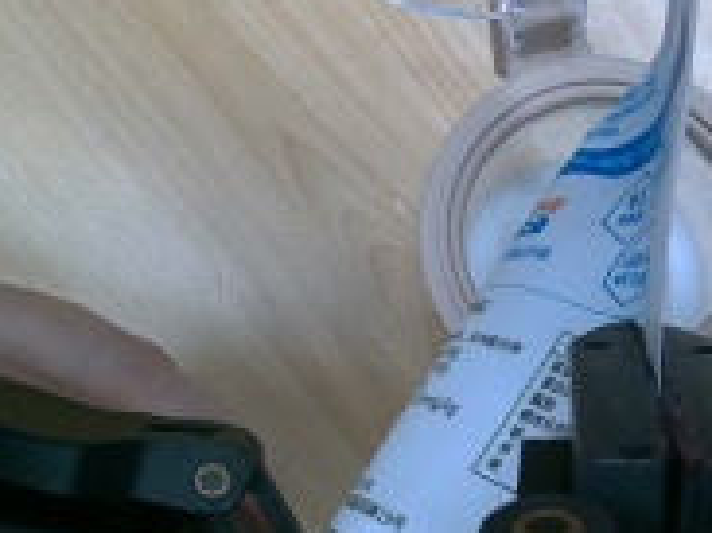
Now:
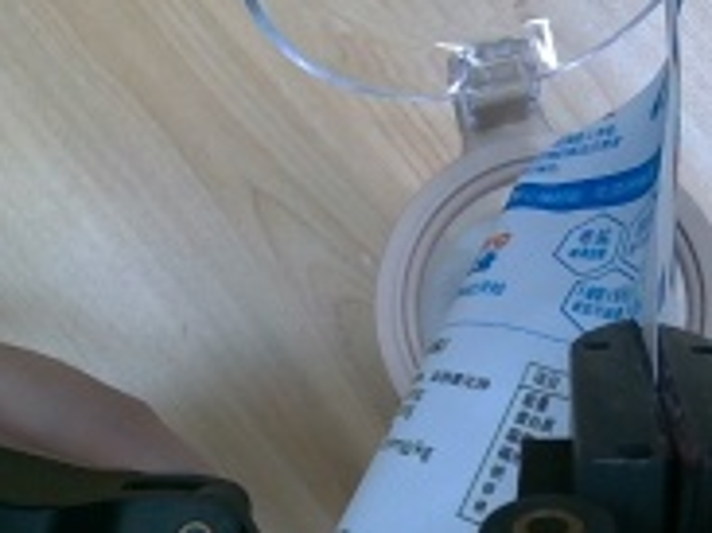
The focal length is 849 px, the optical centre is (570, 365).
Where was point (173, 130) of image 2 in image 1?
[205, 78]
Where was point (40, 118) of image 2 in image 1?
[73, 67]
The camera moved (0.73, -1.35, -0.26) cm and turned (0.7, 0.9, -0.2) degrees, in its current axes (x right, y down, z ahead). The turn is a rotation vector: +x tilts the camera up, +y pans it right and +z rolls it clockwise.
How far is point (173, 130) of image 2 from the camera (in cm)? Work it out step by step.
In image 1: (205, 78)
Lens distortion: small
With the camera's turn undone = (205, 78) rotated by (-0.7, -0.9, 0.2) degrees = (192, 86)
Shift in y = 86 − 130 = -44 px
Pixels from centre = 86 − 365 = -279 px
Depth = (focal length × move down − pixels from centre × move ahead) ÷ shift = (849 × (-1.35) − (-279) × (-0.26)) ÷ (-44) = (-1146.15 − 72.54) ÷ (-44) = -1218.69 ÷ (-44) = 27.7 cm
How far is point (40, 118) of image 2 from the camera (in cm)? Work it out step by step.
In image 1: (73, 67)
Lens distortion: small
With the camera's turn undone = (73, 67) rotated by (-0.7, -0.9, 0.2) degrees = (58, 74)
Shift in y = 74 − 118 = -44 px
Pixels from centre = 74 − 365 = -291 px
Depth = (focal length × move down − pixels from centre × move ahead) ÷ shift = (849 × (-1.35) − (-291) × (-0.26)) ÷ (-44) = (-1146.15 − 75.66) ÷ (-44) = -1221.81 ÷ (-44) = 27.8 cm
